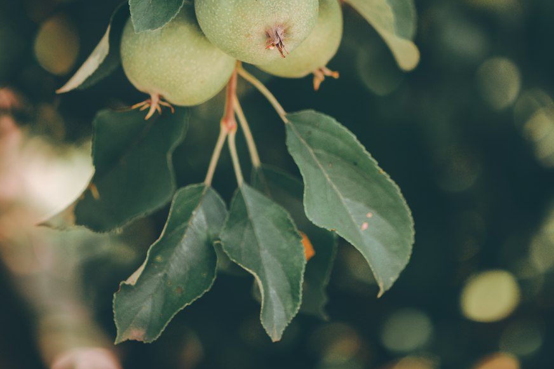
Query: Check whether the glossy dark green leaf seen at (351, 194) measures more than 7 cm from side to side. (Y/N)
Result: N
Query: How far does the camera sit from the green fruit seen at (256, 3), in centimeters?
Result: About 30.8 cm
